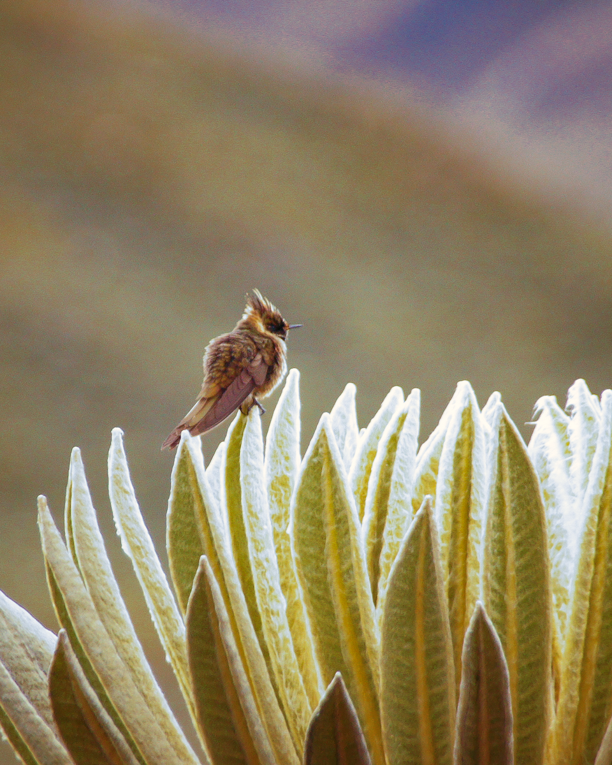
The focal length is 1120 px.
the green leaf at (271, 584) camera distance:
0.663m.
